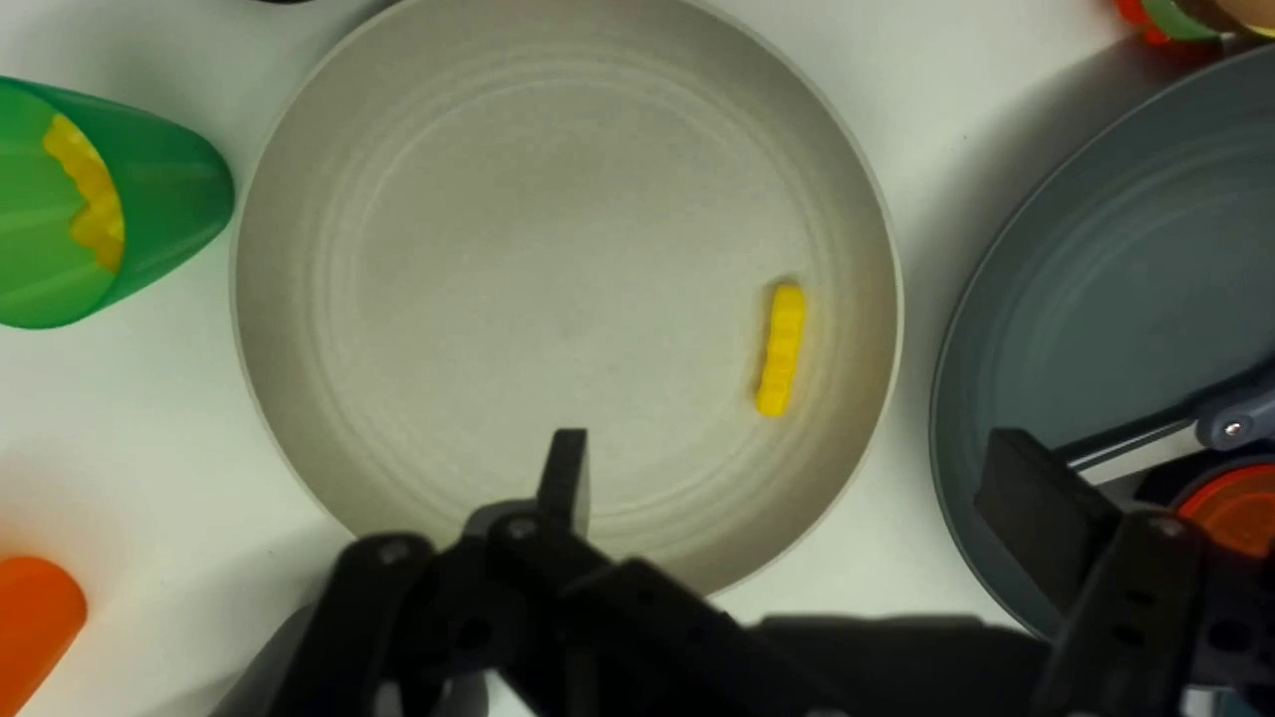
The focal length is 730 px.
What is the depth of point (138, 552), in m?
0.354
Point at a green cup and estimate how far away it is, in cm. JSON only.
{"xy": [174, 200], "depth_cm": 25.8}
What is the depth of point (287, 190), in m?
0.282
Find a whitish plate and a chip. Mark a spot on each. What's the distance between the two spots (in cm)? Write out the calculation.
Whitish plate: at (558, 229), depth ≈ 29.1 cm
Chip: at (782, 350), depth ≈ 28.9 cm
Gap in the image plane ≈ 10.1 cm
Depth gap = 29.1 - 28.9 = 0.2 cm
Distance = √(gap in the image plane² + depth gap²) = √(10.1² + 0.2²) = 10.1 cm
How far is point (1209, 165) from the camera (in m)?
0.262
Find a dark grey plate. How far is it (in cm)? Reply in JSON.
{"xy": [1116, 250], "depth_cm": 27.6}
